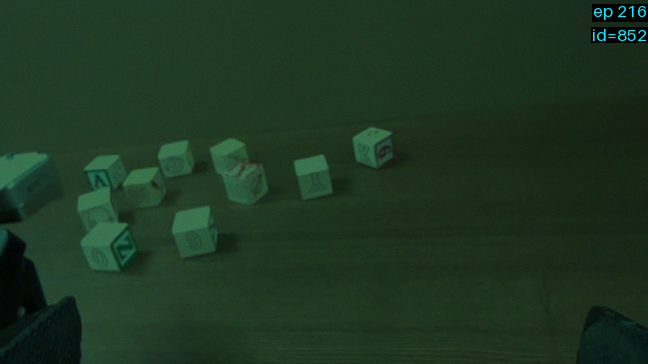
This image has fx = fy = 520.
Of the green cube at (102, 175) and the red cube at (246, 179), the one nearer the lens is the red cube.
